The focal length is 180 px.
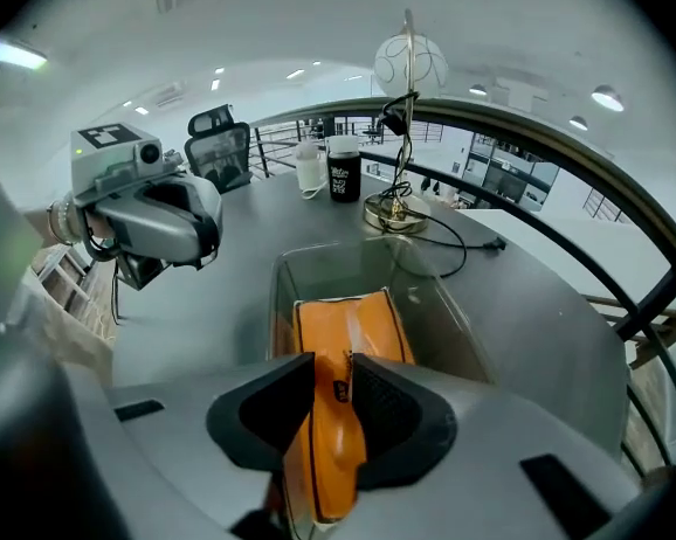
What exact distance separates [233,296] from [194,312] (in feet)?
0.23

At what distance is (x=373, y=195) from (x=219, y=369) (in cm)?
44.4

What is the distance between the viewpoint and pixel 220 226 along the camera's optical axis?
3.80 inches

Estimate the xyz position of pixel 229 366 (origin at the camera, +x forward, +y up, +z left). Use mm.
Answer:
(172, -113, 126)

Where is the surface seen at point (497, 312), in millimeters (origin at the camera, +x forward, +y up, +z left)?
(206, -62, -235)

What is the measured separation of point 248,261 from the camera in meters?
0.30

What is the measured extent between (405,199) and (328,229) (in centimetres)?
19.0

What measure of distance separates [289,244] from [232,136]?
117.0cm

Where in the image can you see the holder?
(441, 302)

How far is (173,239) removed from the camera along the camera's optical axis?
75 mm

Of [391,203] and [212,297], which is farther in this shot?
[391,203]

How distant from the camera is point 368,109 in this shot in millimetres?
526

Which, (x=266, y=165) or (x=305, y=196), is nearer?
(x=305, y=196)

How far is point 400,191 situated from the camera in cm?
35.0

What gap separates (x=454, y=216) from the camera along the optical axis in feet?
1.23

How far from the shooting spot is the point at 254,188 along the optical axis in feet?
1.88

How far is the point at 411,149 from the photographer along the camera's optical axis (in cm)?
26.9
